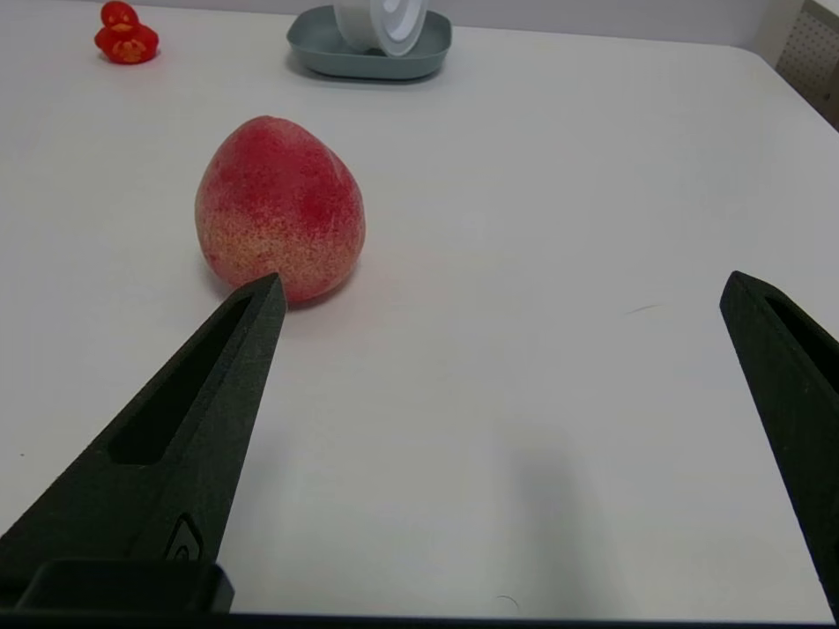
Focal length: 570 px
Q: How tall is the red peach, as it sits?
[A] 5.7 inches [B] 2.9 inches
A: B
